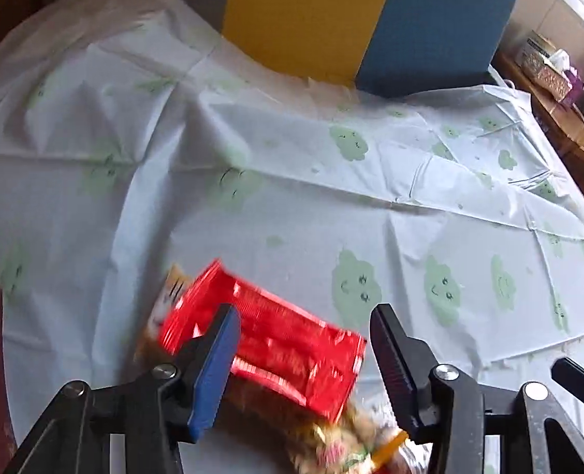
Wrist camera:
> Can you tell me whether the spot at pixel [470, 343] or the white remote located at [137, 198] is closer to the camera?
can't see any white remote
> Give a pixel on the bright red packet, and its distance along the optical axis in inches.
[276, 351], 6.7 inches
